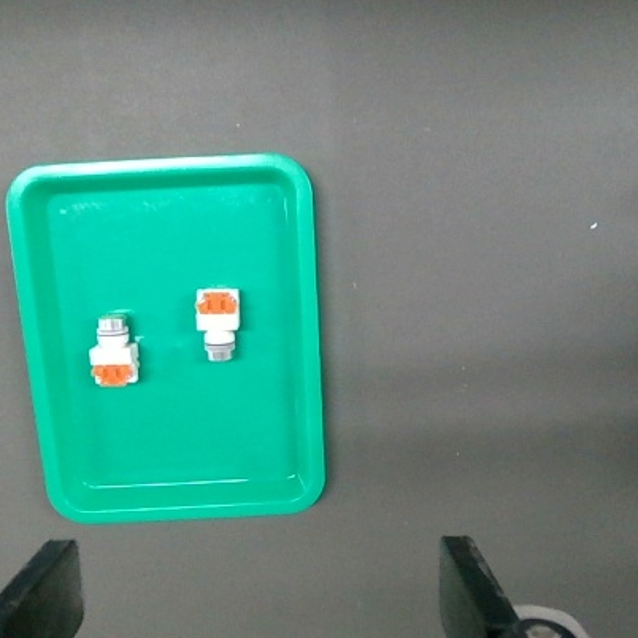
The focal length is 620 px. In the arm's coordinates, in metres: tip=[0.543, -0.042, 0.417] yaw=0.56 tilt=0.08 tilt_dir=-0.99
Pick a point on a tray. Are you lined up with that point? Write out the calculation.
Tray: pixel (267, 372)
Spot straight below the gripper: (290, 336)
Gap right in the image: about -0.023 m
Gap up in the image: about -0.034 m
Image right, in the arm's axes = (cos(yaw), sin(yaw)) = (cos(0.56), sin(0.56)) = (0.847, 0.531)
Image up, in the arm's axes = (-sin(yaw), cos(yaw)) = (-0.531, 0.847)
Move = gap right * image right + gap up * image up = -0.023 * (0.847, 0.531) + (-0.034) * (-0.531, 0.847) = (-0.001, -0.041) m
Target = tip + move = (0.543, -0.042) + (-0.001, -0.041) = (0.542, -0.083) m
Length of the move = sqrt((-0.001)^2 + (-0.041)^2) = 0.041 m
Lined up (within 0.02 m)? 0.041 >= 0.02, so no
